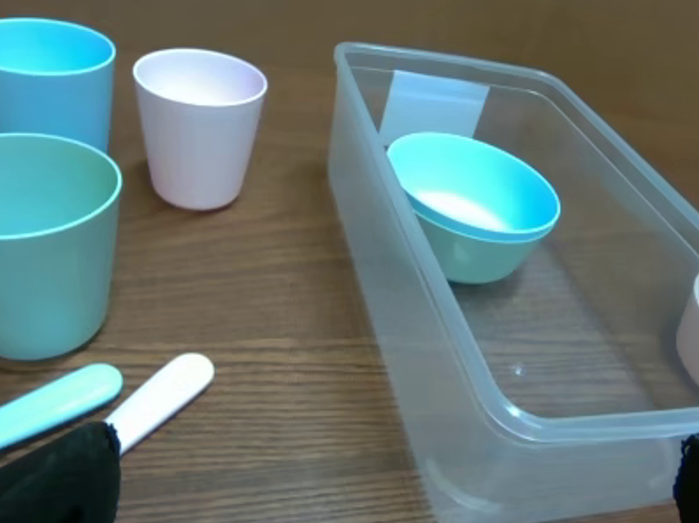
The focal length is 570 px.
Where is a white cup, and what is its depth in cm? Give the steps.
Pixel: (199, 88)
Edges: (200, 50), (200, 209)
Size in pixels = 209 − 50 = 159 px
Actual size ≈ 10.2 cm
Distance = focal length × actual size ÷ size in pixels = 570 × 10.2 ÷ 159 = 36.6 cm
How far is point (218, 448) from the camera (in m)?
0.25
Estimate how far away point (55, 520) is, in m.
0.08
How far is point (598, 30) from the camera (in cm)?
66.2
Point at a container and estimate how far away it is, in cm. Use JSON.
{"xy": [550, 401], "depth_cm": 32.4}
